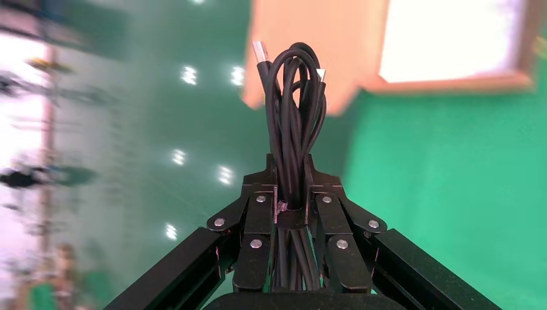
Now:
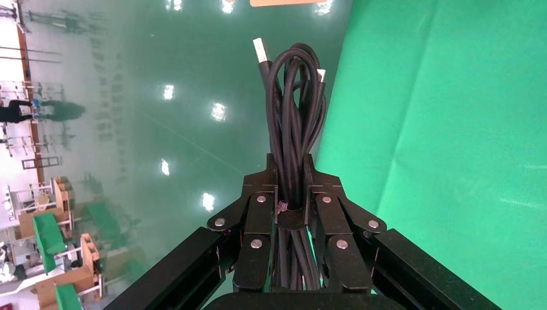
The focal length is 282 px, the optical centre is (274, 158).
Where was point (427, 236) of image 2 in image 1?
out of view
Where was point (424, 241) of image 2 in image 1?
out of view
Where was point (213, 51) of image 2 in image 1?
[223, 124]
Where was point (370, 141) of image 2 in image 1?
hidden
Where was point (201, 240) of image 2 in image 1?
on the gripper
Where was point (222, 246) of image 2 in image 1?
on the gripper
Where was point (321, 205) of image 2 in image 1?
on the gripper
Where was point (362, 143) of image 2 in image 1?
hidden
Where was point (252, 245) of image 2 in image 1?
on the gripper
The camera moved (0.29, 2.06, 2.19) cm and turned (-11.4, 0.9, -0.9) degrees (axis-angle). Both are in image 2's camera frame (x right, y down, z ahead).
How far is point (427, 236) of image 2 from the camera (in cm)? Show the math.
Match in image 1: out of view, so can't triangulate
Depth ≈ 36.2 cm
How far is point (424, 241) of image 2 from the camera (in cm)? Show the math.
Match in image 1: out of view, so can't triangulate
Depth ≈ 36.6 cm
